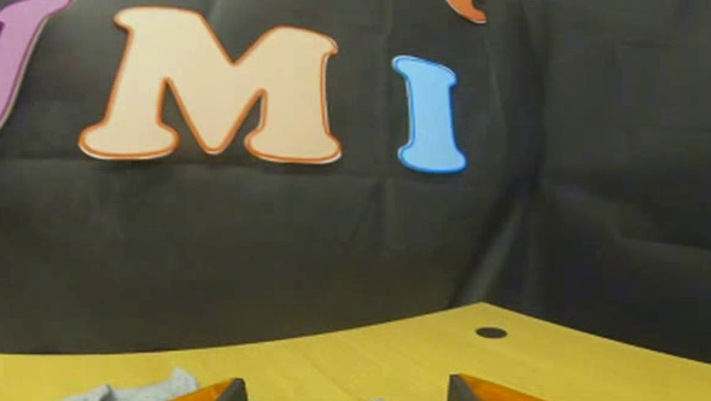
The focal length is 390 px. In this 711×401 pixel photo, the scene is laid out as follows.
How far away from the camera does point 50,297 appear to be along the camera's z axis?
13.34 inches

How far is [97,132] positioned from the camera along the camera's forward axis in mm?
357

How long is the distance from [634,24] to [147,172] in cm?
108.5

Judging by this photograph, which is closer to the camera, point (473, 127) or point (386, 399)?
point (386, 399)

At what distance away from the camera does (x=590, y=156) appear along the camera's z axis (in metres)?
0.786

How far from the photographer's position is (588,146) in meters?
0.790

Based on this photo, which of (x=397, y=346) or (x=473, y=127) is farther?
(x=473, y=127)

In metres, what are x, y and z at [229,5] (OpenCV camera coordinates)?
(-0.161, -0.296, 0.431)

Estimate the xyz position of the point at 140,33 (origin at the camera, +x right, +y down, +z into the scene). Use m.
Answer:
(-0.251, -0.235, 0.370)

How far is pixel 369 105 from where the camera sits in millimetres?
565

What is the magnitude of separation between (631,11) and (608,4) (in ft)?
0.223

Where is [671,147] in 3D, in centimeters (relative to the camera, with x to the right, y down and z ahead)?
(70.3, -15.8, 64.4)

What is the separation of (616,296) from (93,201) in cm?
99.9

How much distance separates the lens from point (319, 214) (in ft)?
1.754

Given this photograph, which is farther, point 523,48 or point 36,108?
point 523,48

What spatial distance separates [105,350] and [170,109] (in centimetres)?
35.1

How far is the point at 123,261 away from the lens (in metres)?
0.390

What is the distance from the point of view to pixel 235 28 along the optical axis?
439 millimetres

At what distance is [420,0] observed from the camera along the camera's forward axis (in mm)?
619

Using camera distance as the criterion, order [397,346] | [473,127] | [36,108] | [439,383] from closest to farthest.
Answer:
1. [36,108]
2. [439,383]
3. [397,346]
4. [473,127]

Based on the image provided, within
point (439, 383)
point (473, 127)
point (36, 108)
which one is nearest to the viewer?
point (36, 108)

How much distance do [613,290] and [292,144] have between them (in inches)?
30.70

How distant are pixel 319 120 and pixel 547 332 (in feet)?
1.823
